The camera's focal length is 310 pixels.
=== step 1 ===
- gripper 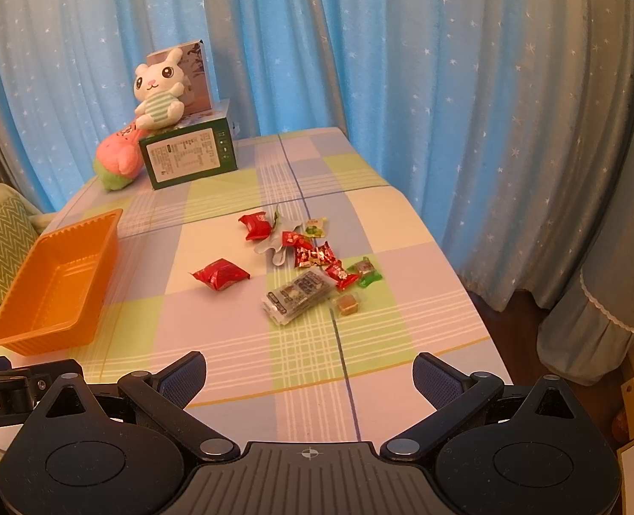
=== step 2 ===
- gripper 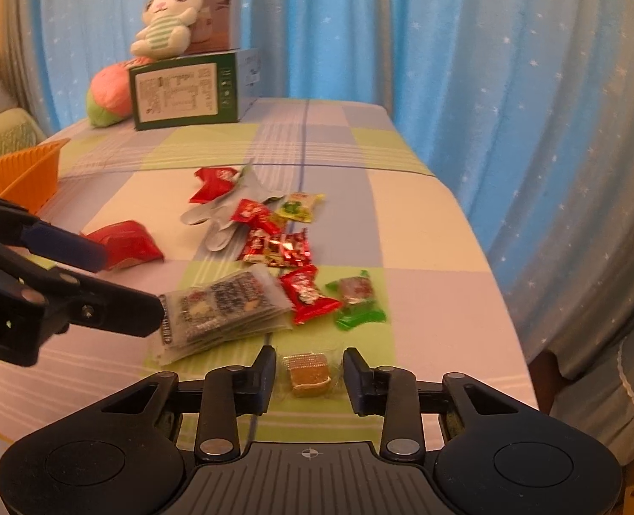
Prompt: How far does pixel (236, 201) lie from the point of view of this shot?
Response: Pixel (236, 201) sits about 264 mm away.

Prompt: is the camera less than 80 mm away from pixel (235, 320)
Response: no

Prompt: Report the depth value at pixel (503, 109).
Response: Depth: 602 mm.

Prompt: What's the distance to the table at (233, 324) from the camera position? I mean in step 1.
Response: 361 mm, roughly.

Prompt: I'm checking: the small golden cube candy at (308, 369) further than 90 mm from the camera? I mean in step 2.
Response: yes

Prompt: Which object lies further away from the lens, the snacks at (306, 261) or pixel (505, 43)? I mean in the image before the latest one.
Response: It's pixel (505, 43).

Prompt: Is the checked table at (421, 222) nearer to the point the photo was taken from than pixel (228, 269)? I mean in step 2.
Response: no

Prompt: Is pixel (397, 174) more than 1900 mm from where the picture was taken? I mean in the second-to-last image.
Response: no

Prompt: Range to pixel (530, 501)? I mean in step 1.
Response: 33 mm or so.

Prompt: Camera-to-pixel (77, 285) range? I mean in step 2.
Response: I'd estimate 84 mm.

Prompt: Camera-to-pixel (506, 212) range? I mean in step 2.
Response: It's roughly 811 mm from the lens.

